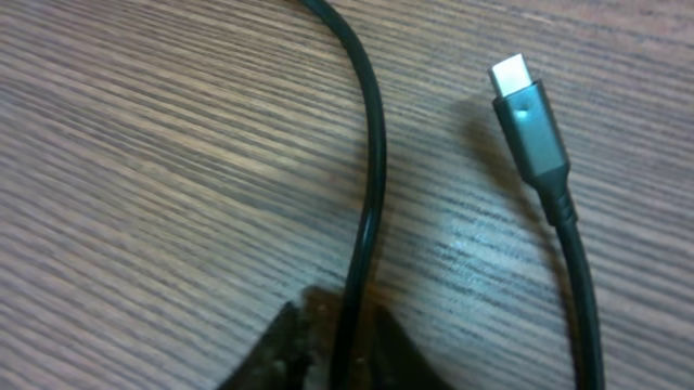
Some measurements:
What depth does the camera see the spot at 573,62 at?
Maybe 0.111 meters.
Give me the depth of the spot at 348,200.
0.112 meters from the camera.
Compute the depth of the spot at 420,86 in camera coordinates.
0.115 meters, roughly.
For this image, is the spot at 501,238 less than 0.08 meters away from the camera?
Nope.
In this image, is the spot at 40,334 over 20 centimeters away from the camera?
Nope.
